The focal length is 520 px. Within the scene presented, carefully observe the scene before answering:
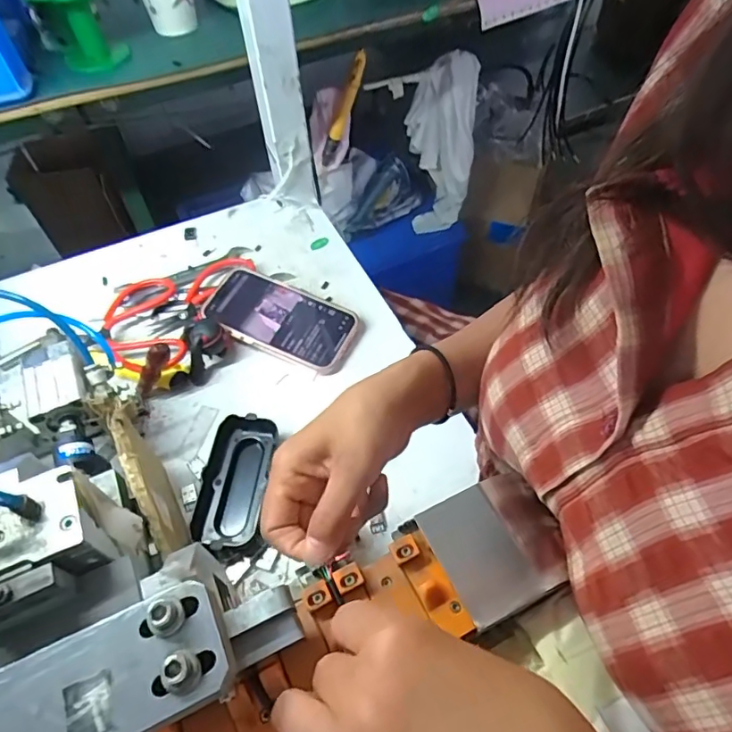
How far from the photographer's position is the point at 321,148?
2.914ft

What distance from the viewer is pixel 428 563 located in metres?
0.274

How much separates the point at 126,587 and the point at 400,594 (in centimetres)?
13.2

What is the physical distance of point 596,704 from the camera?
23.9cm

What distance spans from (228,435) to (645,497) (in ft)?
1.084

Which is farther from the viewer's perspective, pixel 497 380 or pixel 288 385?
pixel 288 385

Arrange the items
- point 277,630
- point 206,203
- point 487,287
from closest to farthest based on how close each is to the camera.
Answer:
point 277,630 < point 206,203 < point 487,287

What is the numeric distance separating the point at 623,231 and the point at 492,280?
1190mm

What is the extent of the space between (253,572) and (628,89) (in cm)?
174.4

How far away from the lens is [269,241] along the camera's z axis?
607 millimetres

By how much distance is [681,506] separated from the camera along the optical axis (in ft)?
0.645

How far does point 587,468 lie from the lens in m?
0.234

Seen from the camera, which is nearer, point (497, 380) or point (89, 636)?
point (89, 636)

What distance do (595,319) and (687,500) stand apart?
0.091 metres

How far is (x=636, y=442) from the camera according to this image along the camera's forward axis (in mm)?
218

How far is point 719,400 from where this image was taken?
0.636 ft

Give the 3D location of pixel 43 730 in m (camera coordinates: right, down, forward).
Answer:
(-0.107, 0.121, 0.173)

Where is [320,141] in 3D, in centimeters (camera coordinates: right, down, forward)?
(-7.7, -38.2, 88.8)

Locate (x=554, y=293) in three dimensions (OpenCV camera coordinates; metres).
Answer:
(0.096, -0.037, 0.265)

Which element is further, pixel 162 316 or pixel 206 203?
pixel 206 203

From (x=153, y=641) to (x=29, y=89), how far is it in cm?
56.7

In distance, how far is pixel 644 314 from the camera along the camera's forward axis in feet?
0.681

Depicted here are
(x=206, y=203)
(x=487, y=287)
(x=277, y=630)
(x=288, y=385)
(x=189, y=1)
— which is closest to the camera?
(x=277, y=630)
